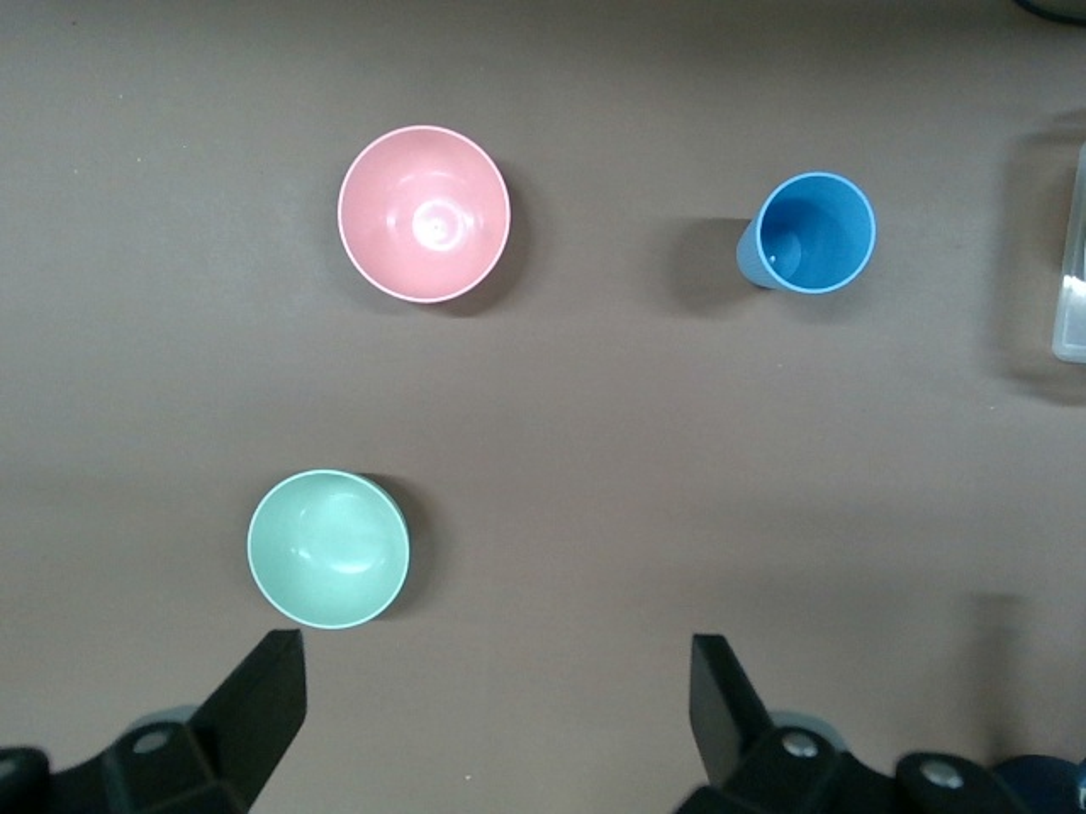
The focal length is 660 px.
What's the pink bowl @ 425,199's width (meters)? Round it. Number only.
0.13
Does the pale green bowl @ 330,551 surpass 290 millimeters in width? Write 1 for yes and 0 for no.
0
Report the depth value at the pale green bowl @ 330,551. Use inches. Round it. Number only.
23
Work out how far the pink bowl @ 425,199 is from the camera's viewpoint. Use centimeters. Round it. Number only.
55
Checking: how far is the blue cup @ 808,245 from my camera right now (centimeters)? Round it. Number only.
54
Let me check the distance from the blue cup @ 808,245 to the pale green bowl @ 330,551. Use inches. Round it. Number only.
19
